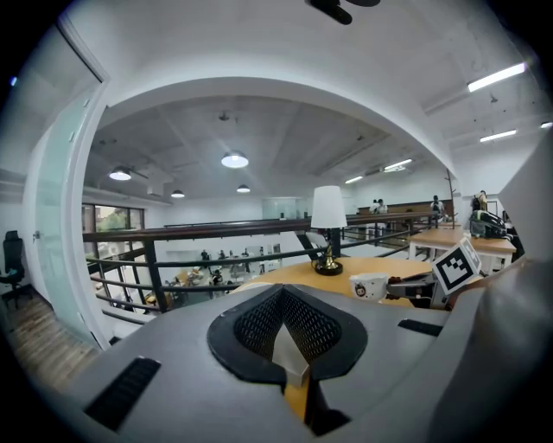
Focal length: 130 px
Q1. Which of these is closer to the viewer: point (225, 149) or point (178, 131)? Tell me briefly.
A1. Comparing point (225, 149) and point (178, 131), the smaller distance from the camera belongs to point (178, 131).

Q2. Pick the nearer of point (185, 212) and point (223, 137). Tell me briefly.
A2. Of the two, point (185, 212) and point (223, 137), the one nearest the camera is point (223, 137).

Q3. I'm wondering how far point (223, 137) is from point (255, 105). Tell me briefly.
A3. As the crow flies, point (255, 105) to point (223, 137) is 1.32 metres.

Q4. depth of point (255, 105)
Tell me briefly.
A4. The depth of point (255, 105) is 2.28 metres.

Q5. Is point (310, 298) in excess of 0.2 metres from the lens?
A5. No.

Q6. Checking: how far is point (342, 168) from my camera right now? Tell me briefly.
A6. Point (342, 168) lies at roughly 5.41 metres from the camera.

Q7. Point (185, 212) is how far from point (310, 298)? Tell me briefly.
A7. The 3D distance between point (310, 298) and point (185, 212) comes to 6.52 metres.

